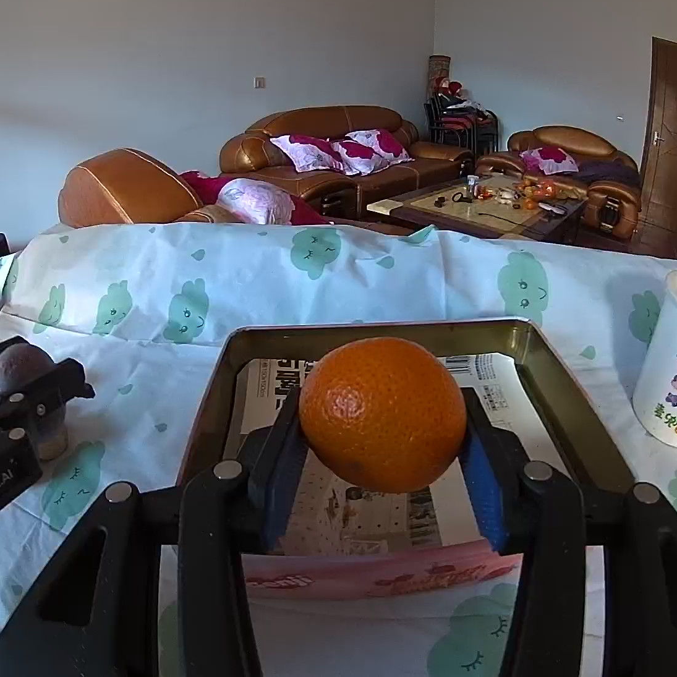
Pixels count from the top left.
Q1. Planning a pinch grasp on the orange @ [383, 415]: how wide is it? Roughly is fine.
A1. 41 millimetres

